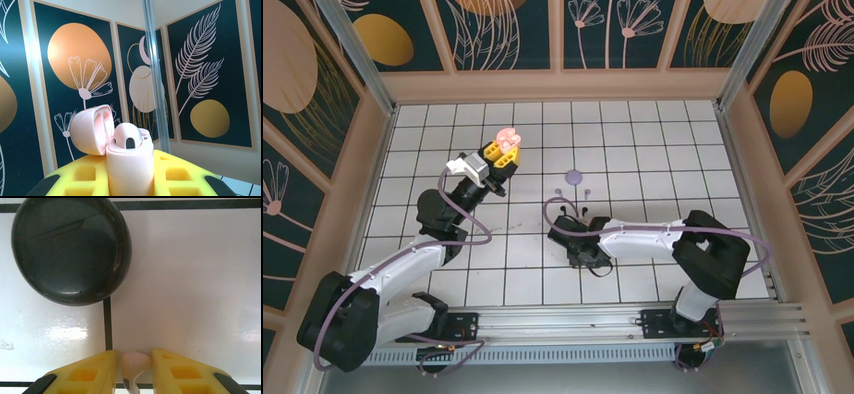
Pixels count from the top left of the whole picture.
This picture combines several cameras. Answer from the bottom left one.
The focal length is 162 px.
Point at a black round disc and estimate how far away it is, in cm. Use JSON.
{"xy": [71, 251], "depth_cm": 6.2}
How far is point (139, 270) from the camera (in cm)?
8.1
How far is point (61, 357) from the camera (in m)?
0.095
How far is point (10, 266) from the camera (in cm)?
8.3
